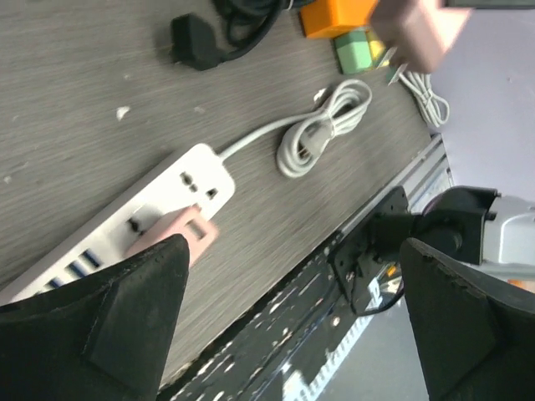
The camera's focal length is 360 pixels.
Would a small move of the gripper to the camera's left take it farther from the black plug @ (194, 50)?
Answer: no
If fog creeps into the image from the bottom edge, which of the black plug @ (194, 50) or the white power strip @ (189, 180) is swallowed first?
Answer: the white power strip
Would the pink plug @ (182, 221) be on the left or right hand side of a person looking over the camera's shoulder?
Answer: left
